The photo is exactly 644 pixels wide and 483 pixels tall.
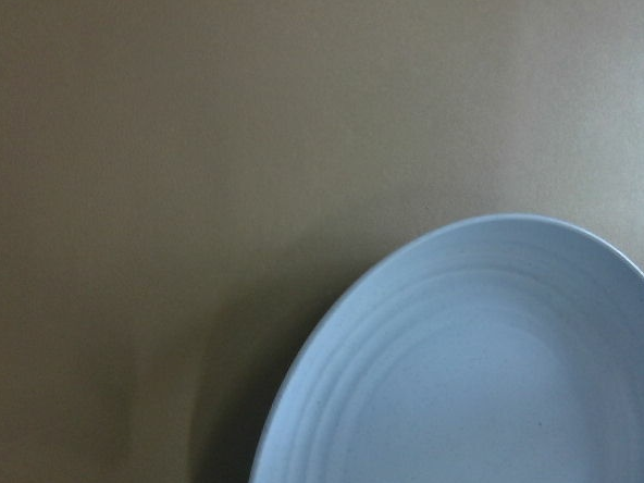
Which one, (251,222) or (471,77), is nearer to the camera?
(251,222)

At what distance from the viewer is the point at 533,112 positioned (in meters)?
0.249

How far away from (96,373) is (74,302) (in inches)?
0.98

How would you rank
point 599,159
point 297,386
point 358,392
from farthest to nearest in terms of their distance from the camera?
1. point 599,159
2. point 358,392
3. point 297,386

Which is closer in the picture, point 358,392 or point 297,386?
point 297,386

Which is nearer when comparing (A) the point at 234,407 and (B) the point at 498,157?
(A) the point at 234,407

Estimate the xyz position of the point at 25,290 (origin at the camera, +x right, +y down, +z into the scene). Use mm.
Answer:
(-96, 16, 165)

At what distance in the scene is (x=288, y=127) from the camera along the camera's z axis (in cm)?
20.2

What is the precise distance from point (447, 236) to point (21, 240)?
14.9 cm

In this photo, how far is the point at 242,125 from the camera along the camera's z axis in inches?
7.67

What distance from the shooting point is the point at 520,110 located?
24.6cm

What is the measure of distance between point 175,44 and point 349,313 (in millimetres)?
118

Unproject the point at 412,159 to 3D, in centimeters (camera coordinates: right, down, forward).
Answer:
(4.0, -3.6, 22.2)

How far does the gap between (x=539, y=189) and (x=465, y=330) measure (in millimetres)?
82

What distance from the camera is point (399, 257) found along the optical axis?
7.28 inches

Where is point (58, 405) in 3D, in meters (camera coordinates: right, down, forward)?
(-0.087, 0.054, 0.166)

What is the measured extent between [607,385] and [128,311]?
0.725ft

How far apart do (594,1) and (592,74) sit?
0.041 m

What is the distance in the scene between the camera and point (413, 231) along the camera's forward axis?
0.722ft

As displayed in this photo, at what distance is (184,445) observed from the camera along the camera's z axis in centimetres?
18.0

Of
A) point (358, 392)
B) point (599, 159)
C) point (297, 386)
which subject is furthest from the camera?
point (599, 159)

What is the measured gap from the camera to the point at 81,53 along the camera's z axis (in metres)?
0.175

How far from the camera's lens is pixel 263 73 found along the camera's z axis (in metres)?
0.199
